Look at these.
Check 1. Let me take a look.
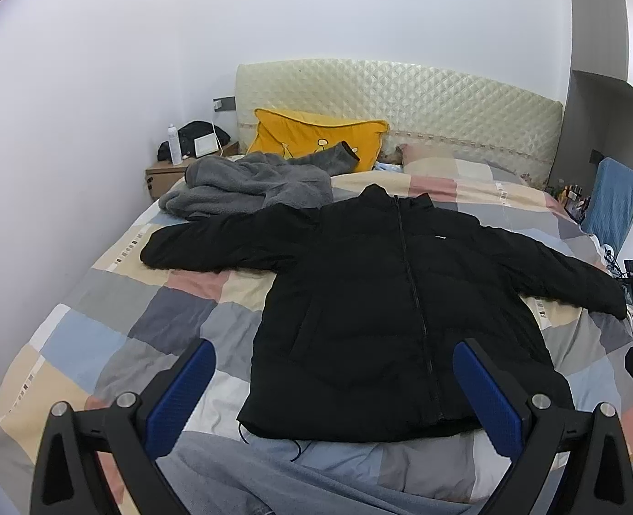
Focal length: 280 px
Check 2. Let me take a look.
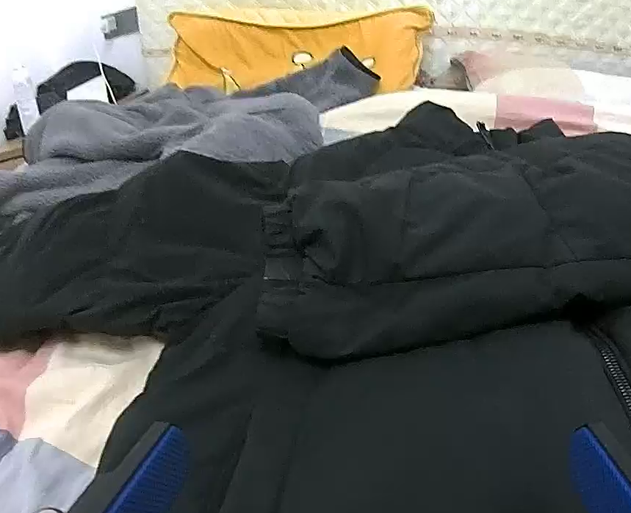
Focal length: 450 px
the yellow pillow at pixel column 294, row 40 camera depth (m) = 0.937
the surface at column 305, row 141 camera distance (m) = 0.535
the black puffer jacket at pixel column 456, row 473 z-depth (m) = 0.162
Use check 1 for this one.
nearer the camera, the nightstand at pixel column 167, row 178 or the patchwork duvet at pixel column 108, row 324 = patchwork duvet
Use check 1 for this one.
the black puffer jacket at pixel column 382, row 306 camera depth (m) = 0.468
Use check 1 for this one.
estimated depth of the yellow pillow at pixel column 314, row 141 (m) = 1.190
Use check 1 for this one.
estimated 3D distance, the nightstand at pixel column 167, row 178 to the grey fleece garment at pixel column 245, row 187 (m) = 0.733
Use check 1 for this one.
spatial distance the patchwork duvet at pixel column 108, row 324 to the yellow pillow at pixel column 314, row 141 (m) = 1.069
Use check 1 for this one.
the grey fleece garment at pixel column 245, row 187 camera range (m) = 0.853
